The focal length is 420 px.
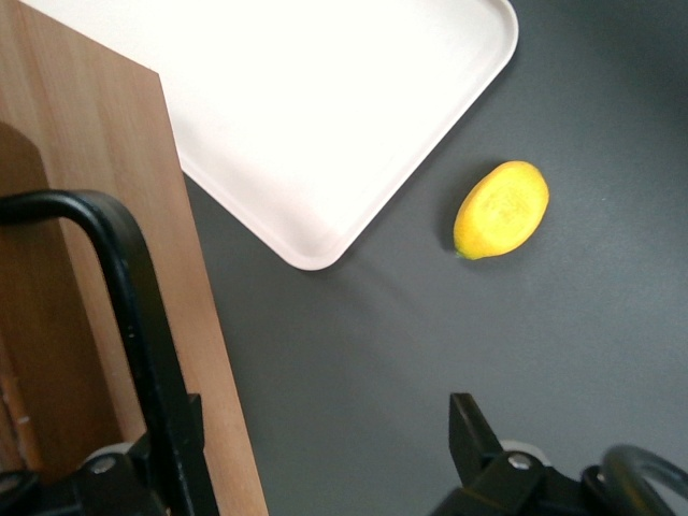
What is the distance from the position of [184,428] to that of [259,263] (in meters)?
0.271

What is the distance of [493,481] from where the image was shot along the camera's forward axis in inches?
3.43

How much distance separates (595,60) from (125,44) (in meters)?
0.393

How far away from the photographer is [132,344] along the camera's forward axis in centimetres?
10.6

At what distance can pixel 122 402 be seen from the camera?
0.475 ft

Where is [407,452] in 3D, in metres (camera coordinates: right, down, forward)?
(0.057, 0.187, 0.398)

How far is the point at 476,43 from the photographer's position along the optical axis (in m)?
0.326

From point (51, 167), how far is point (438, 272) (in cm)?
29.2

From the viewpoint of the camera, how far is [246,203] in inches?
14.64

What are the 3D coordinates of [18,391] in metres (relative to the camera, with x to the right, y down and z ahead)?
(-0.089, 0.036, 0.111)

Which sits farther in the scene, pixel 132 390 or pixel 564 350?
pixel 564 350

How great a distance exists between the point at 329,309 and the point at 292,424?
0.126m

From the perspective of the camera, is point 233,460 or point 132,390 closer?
point 132,390

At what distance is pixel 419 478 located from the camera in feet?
1.316

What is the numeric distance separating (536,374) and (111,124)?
1.210 ft

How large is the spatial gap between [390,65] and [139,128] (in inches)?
8.68

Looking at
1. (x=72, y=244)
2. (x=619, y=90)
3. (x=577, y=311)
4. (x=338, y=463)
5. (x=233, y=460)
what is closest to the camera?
(x=72, y=244)

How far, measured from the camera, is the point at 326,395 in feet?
1.309

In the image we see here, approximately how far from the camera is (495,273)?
35.8 centimetres

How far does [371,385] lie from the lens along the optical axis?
15.40 inches

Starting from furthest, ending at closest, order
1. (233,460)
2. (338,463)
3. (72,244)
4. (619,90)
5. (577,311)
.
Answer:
(338,463) > (577,311) > (619,90) > (233,460) > (72,244)

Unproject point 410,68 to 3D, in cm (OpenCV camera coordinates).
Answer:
(5.0, -15.5, 33.5)

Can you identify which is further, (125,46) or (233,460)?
(125,46)
